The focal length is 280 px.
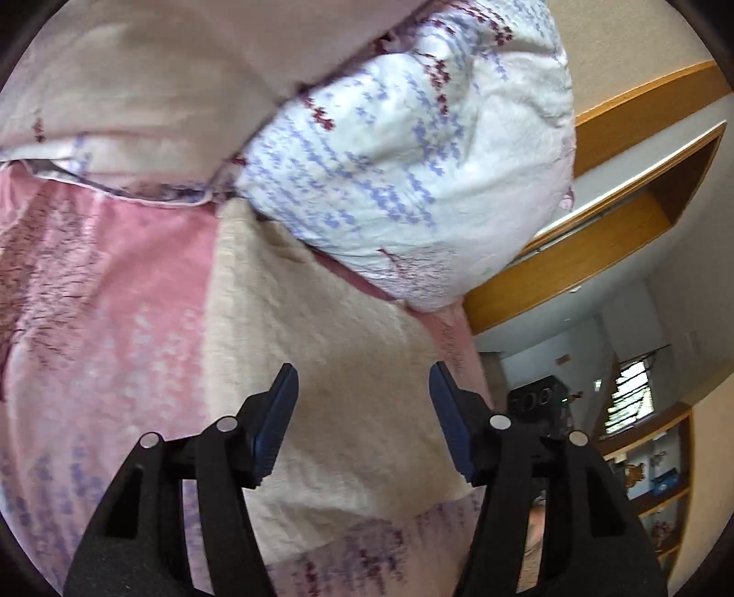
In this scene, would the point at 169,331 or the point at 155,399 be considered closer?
the point at 155,399

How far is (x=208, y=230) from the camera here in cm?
20.3

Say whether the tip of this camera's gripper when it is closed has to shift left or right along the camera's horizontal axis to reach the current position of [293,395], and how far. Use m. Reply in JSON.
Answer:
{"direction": "left", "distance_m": 0.029}

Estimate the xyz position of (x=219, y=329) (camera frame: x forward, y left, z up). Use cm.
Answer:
(14.8, 8.5, -1.7)

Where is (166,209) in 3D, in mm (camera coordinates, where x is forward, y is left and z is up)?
(172, 155, 71)

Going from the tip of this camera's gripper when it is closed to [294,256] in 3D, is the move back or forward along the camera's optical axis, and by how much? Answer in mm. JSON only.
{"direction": "forward", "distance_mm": 106}

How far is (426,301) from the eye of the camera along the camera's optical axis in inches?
14.85

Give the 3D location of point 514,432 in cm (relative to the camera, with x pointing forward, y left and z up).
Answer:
(6.9, -4.4, -4.0)

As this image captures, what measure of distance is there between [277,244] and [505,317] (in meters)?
1.65

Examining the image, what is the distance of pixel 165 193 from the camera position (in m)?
0.16

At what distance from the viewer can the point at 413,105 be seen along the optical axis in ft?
0.53

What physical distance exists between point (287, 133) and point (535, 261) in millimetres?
1719

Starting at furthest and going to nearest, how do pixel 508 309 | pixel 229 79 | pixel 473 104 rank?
pixel 508 309 → pixel 473 104 → pixel 229 79

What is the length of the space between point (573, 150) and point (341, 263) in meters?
0.36

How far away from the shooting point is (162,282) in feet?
0.50

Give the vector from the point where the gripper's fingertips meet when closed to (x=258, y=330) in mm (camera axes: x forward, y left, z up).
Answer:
(27, 63, 17)

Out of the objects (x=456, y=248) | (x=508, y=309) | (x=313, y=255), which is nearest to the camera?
(x=313, y=255)

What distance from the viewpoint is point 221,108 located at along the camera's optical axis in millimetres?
128

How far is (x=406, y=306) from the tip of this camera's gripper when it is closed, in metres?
0.28

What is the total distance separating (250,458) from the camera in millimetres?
65

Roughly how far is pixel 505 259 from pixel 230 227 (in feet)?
1.15

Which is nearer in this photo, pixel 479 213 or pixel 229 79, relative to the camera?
pixel 229 79

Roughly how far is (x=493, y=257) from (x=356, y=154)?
0.786 feet

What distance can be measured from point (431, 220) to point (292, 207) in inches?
5.05

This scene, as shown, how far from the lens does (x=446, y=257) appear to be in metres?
0.31

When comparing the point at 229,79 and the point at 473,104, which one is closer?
the point at 229,79

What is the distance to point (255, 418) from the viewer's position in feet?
0.26
